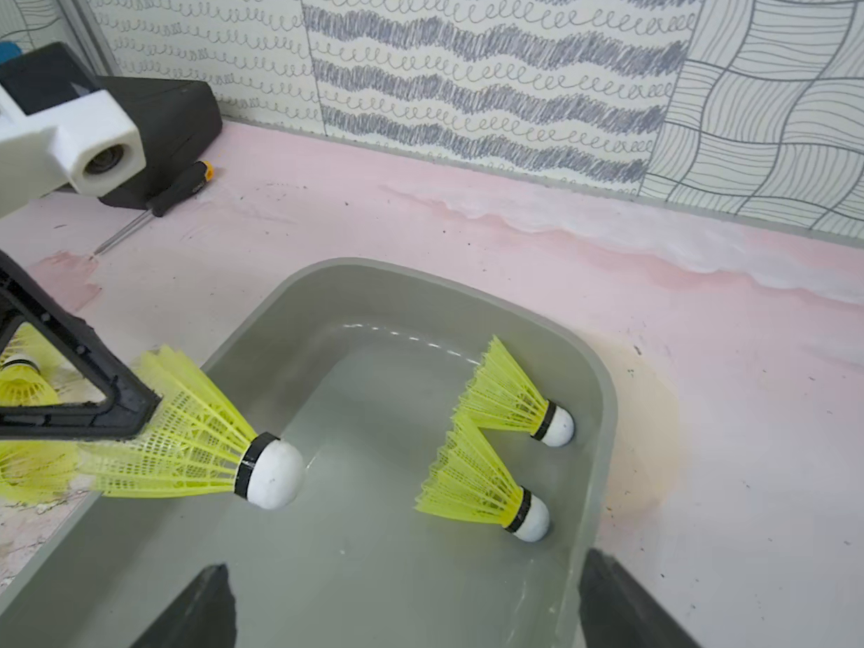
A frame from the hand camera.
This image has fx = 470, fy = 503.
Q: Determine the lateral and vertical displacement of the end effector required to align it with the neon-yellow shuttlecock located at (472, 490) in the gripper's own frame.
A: The in-plane displacement from the gripper axis to the neon-yellow shuttlecock located at (472, 490) amounts to 39 millimeters right and 119 millimeters down.
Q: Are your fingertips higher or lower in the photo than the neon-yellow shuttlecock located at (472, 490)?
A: In the photo, the fingertips appear lower than the neon-yellow shuttlecock located at (472, 490).
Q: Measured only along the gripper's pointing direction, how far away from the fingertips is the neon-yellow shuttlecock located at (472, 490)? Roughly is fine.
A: It's 143 millimeters.
